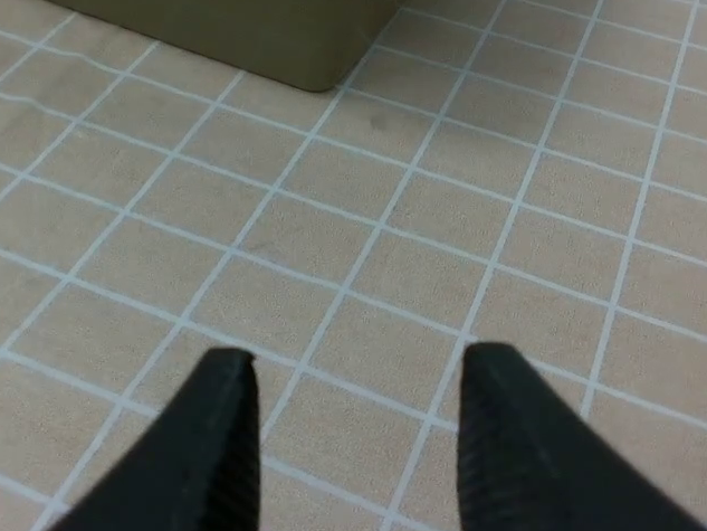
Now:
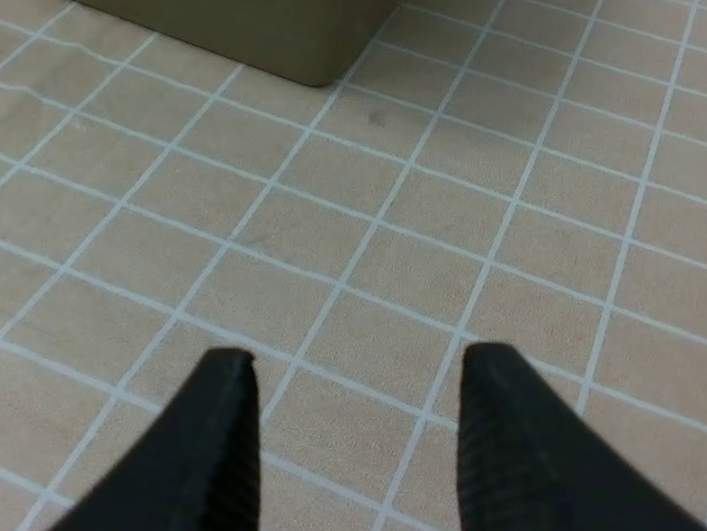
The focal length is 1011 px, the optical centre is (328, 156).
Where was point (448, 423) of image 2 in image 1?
[451, 425]
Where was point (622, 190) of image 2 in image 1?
[625, 190]
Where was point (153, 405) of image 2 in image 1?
[153, 410]
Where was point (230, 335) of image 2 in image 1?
[234, 342]
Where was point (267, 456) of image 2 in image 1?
[271, 462]
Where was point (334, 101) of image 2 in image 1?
[335, 106]
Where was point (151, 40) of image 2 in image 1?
[152, 49]
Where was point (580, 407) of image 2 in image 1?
[584, 409]
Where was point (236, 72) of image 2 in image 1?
[237, 79]
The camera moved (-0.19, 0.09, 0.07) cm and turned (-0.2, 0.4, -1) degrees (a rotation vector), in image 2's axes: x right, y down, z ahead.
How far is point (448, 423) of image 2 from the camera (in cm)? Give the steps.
Same point in image 1: (451, 425)
Lens distortion: small
Without the rotation = (451, 425) rotated by (0.2, -0.4, 1) degrees = (439, 423)
Shift in x = 439 - 448 = -9 px, too small to triangulate
Depth ≈ 34.7 cm
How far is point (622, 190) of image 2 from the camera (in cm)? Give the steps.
Same point in image 1: (625, 190)
Lens distortion: small
Without the rotation = (625, 190) rotated by (0.2, -0.4, 1) degrees = (617, 192)
Shift in x = 617 - 622 = -5 px, too small to triangulate
Depth ≈ 44.7 cm
